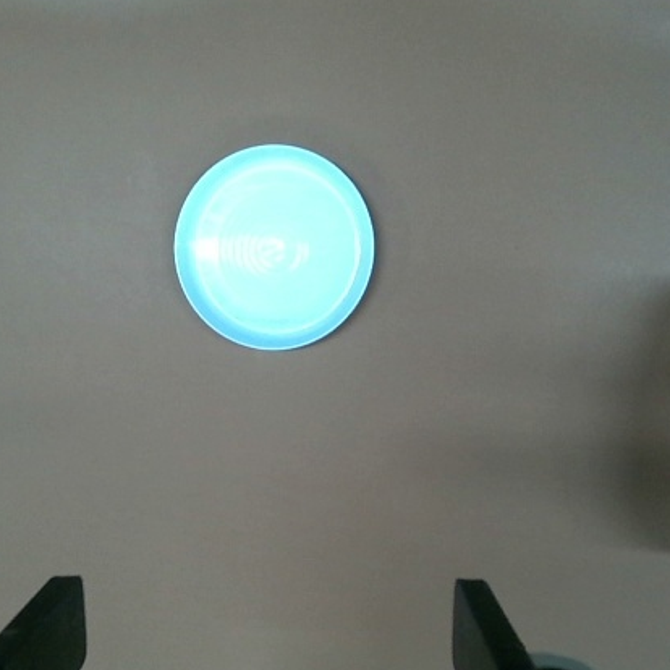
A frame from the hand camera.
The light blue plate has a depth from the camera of fifty-eight centimetres.
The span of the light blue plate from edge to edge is eighteen centimetres.
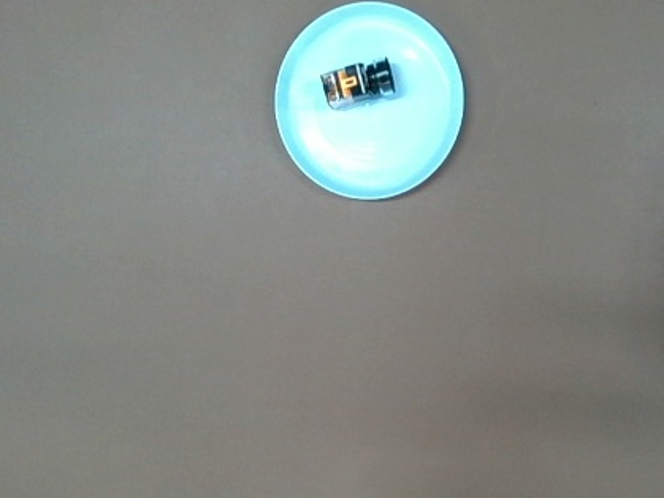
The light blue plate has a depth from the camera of sixty-two centimetres.
